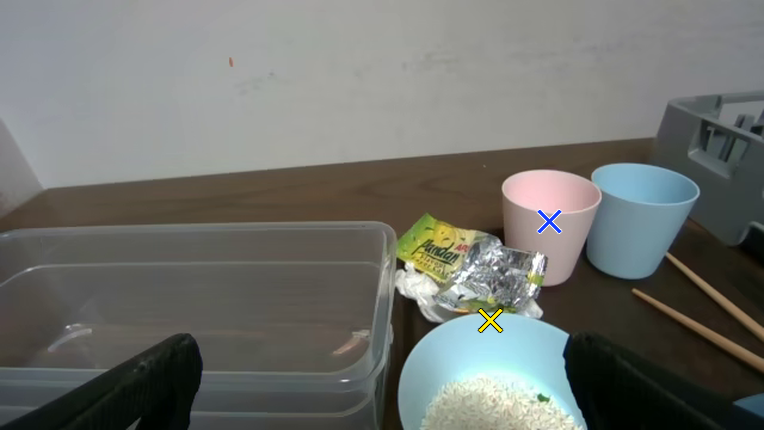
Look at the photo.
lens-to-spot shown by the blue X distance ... 11 inches
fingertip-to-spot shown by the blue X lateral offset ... right 5 inches
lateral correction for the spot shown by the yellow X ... right
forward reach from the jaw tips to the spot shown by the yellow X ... 5 inches
